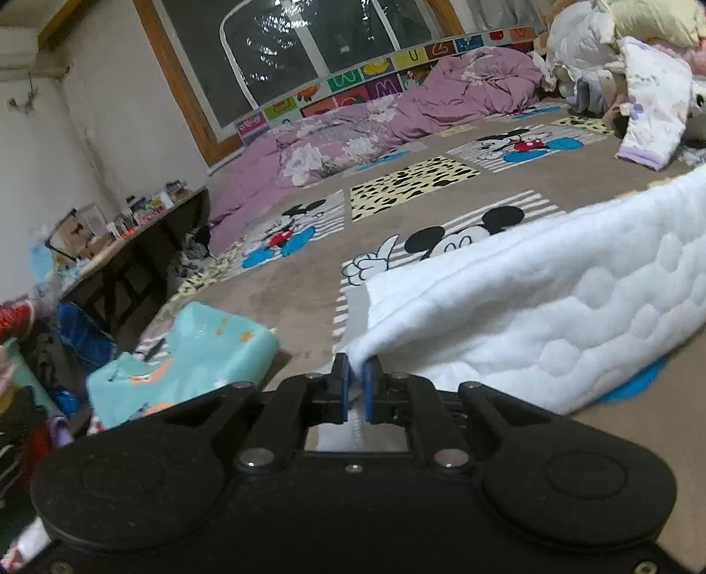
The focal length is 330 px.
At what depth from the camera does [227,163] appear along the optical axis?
1.54 m

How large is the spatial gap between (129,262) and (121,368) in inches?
65.71

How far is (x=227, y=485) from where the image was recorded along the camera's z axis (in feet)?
0.17

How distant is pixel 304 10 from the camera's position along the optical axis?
1188mm

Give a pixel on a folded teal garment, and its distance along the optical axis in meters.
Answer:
(190, 353), 0.312 meters

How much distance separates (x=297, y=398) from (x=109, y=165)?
215.7cm

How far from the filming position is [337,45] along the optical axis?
129.7 centimetres

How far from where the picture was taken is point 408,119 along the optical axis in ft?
3.79

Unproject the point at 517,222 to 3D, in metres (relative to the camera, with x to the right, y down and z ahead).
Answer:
(0.193, -0.074, 0.351)

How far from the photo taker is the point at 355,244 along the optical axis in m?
0.51

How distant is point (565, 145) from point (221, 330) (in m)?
0.68

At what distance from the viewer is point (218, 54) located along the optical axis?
1.28m

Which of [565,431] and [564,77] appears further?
[564,77]

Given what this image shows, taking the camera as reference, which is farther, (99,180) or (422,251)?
(99,180)

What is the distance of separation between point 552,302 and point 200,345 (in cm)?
31.7

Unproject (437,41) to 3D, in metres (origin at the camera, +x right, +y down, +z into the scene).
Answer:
(0.409, -1.187, 1.245)

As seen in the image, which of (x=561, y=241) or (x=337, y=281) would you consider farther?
(x=337, y=281)

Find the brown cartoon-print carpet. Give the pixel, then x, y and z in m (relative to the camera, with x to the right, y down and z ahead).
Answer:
(300,291), at (-0.074, 0.008, 0.445)

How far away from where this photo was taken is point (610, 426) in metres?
0.13
